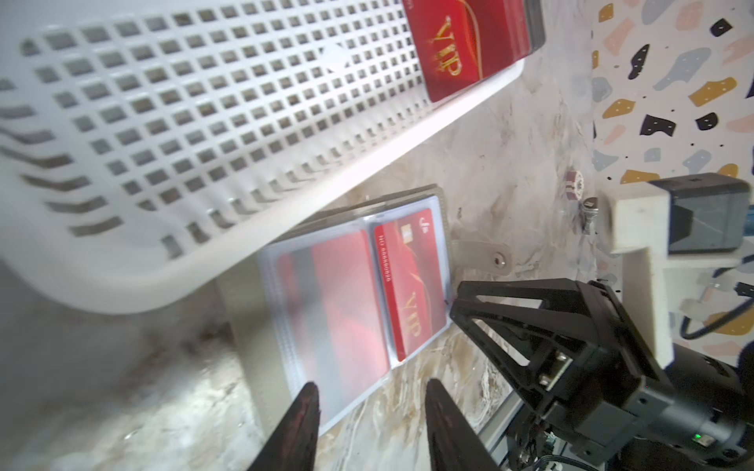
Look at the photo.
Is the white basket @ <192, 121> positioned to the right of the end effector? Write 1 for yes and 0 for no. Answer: 0
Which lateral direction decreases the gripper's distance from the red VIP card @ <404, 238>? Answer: right
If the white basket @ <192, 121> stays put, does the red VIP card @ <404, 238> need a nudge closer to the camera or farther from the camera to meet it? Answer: closer
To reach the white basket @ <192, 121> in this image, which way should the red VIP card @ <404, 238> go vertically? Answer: up
